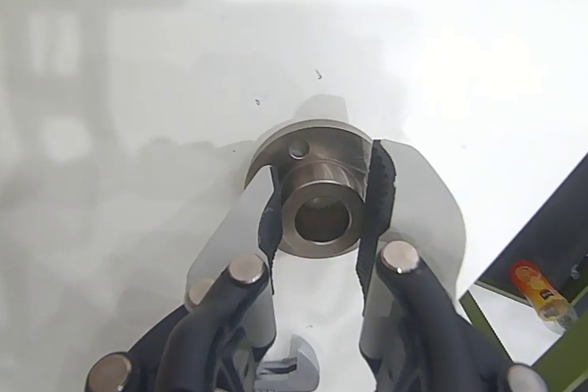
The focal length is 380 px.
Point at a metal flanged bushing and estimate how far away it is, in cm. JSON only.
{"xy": [321, 159], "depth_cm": 12.7}
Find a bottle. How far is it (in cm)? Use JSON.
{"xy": [549, 303], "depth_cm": 71.0}
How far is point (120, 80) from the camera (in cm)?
12.5
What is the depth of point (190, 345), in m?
0.070
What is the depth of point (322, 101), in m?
0.131
